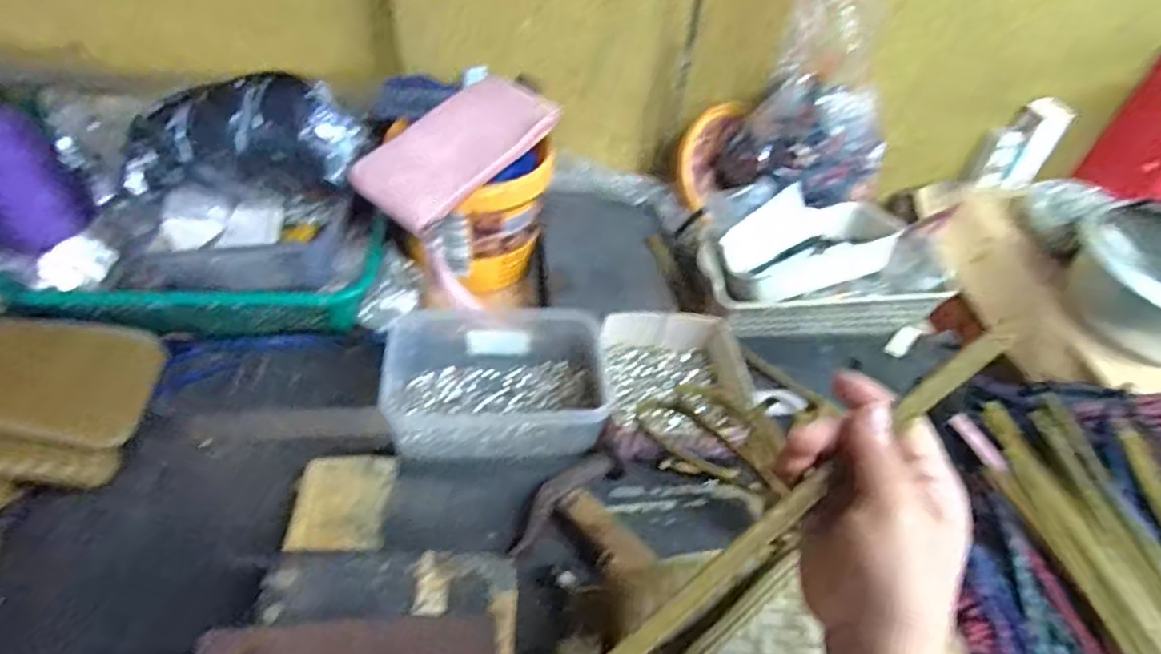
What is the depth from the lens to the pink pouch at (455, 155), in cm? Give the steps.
Edges: (379, 210), (542, 95)
True size across the view ≈ 21.0 cm
Size in pixels = √((542 − 379)² + (210 − 95)²) = 199 px
Focal length ≈ 630 px
Distance = focal length × true size / size in pixels = 630 × 21.0 / 199 = 66.5 cm
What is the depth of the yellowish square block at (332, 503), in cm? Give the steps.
Edges: (282, 550), (396, 460)
True size across the view ≈ 11.9 cm
Size in pixels = √((396 − 282)² + (550 − 460)²) = 145 px
Distance = focal length × true size / size in pixels = 630 × 11.9 / 145 = 51.7 cm
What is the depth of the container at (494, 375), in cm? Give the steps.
Edges: (377, 393), (610, 388)
True size across the view ≈ 22.2 cm
Size in pixels = √((610 − 377)² + (393 − 388)²) = 233 px
Distance = focal length × true size / size in pixels = 630 × 22.2 / 233 = 60.0 cm
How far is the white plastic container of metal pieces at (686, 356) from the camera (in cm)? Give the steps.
Edges: (611, 389), (756, 389)
True size across the view ≈ 14.0 cm
Size in pixels = 756 − 611 = 145 px
Distance = focal length × true size / size in pixels = 630 × 14.0 / 145 = 60.8 cm
